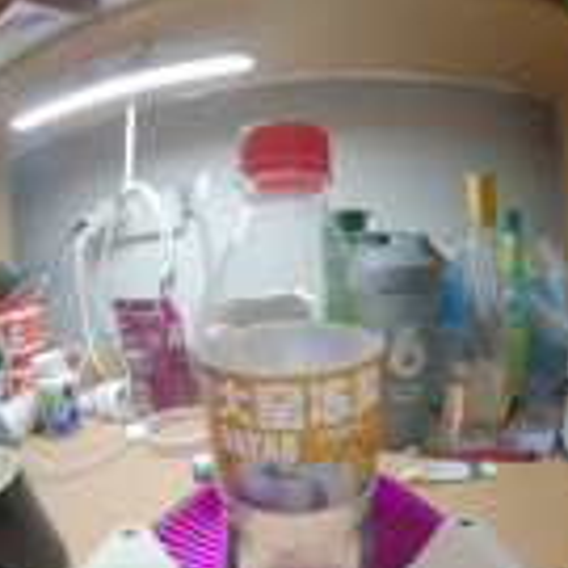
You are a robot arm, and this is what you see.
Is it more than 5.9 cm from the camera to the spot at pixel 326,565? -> yep
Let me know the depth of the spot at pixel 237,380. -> roughly 8.6 cm
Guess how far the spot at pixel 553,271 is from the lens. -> roughly 35.1 cm
